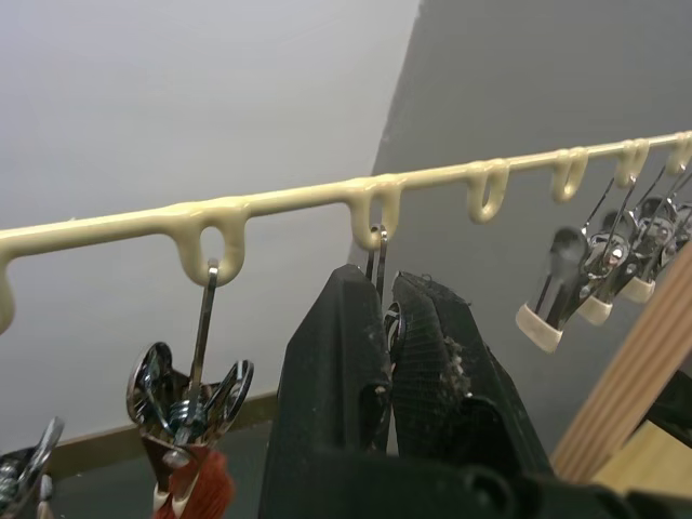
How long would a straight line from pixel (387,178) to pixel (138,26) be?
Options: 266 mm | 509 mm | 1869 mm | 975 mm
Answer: 509 mm
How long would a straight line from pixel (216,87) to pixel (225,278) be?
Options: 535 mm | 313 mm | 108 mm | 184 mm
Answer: 535 mm
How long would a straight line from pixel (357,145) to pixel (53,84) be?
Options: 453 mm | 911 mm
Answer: 453 mm
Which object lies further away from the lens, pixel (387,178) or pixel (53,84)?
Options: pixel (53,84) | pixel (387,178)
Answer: pixel (53,84)
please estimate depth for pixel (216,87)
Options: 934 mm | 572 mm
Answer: 572 mm
